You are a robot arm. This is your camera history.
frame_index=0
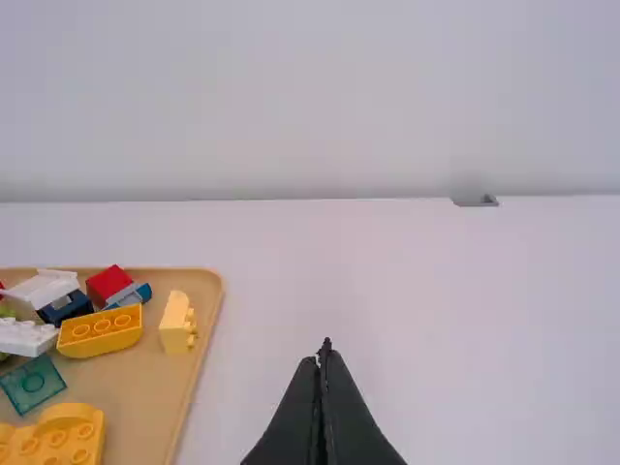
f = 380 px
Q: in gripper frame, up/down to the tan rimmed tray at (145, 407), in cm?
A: down: 16.7 centimetres
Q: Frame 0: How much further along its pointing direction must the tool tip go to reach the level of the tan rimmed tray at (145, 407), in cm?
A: 12.6 centimetres
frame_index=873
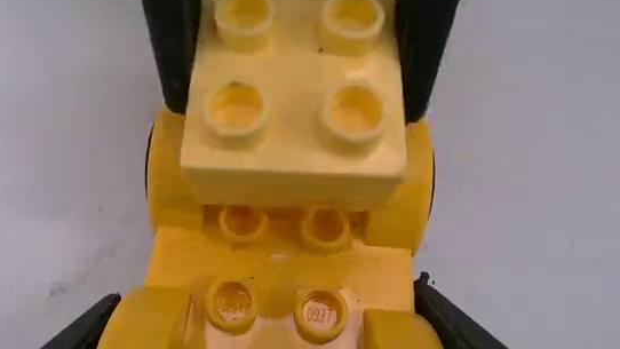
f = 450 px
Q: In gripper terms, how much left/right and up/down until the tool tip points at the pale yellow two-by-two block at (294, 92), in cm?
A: right: 0.4 centimetres, up: 5.1 centimetres
